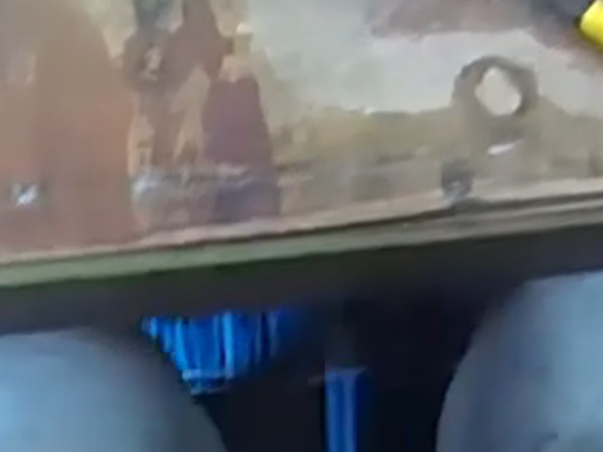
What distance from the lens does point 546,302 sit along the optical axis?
17.23 inches

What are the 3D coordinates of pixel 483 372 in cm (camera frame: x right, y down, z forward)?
(6.2, 5.0, 45.3)

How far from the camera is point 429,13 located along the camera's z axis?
1.413 ft

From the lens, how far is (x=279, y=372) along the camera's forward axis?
3.572 feet

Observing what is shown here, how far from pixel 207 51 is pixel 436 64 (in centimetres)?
7.2

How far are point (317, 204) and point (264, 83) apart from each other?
0.150 ft

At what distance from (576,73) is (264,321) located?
69.2cm

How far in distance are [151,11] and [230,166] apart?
6.4 cm

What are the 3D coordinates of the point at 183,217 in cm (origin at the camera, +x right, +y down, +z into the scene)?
(-3.4, -0.2, 39.5)

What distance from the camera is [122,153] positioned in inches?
16.01

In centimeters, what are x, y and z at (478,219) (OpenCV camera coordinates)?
(5.3, -0.2, 39.6)

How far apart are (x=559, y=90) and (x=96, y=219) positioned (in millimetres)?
147

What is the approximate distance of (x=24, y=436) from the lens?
426mm

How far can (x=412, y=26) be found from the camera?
42.9cm

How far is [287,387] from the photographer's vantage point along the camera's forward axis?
3.574 feet

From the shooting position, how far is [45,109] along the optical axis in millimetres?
414

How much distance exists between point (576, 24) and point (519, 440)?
0.446 ft

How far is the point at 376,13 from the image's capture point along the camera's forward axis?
43.1cm
